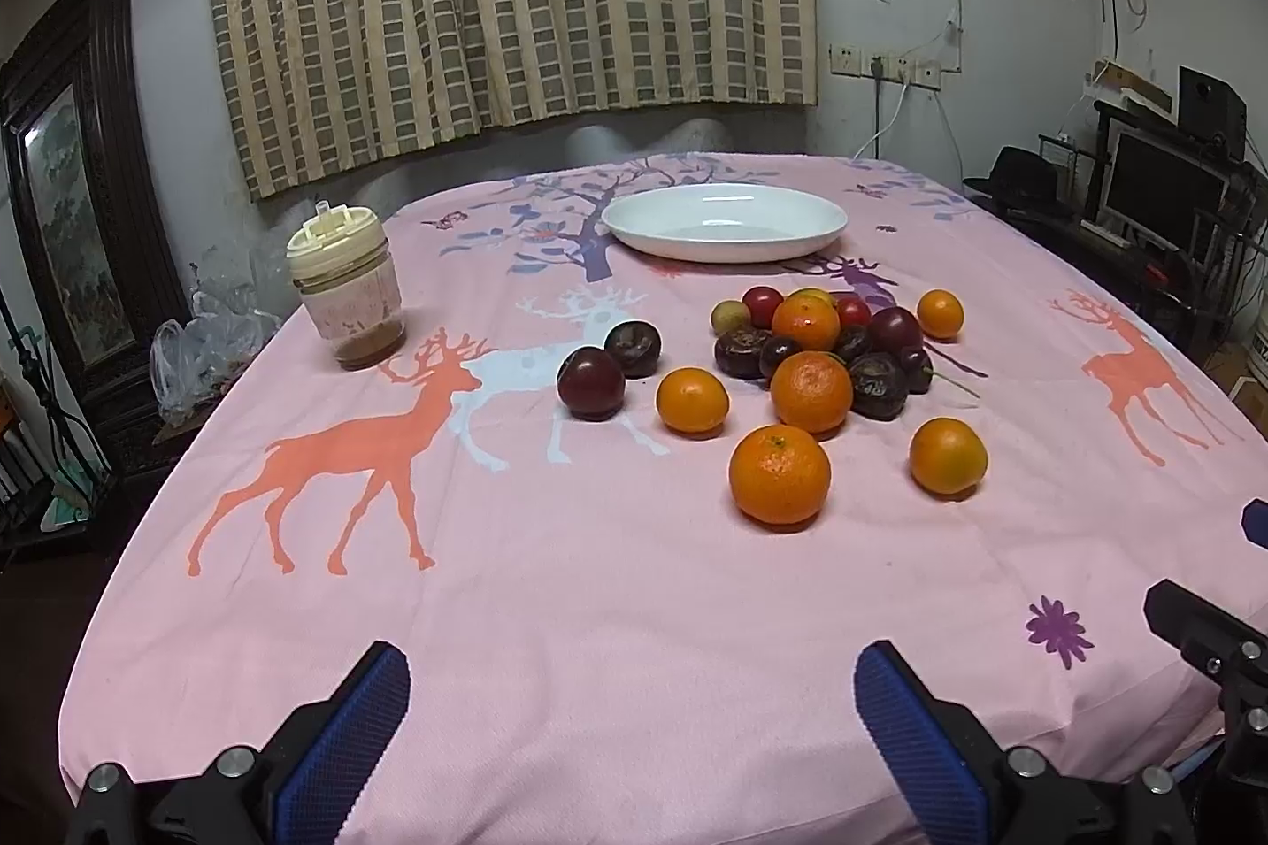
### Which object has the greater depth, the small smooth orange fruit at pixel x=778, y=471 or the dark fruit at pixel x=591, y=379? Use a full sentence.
When the small smooth orange fruit at pixel x=778, y=471 and the dark fruit at pixel x=591, y=379 are compared by camera distance, the farther is the dark fruit.

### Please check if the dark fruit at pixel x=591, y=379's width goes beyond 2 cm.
Yes

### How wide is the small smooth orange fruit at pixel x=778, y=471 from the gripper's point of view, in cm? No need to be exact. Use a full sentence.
Width-wise, the small smooth orange fruit at pixel x=778, y=471 comes in at 4 cm.

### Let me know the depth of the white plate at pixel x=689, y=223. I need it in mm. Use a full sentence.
In camera coordinates, the white plate at pixel x=689, y=223 has a depth of 556 mm.

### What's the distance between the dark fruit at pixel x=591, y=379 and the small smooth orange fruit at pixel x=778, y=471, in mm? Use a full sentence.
The distance separating the dark fruit at pixel x=591, y=379 and the small smooth orange fruit at pixel x=778, y=471 is roughly 123 mm.

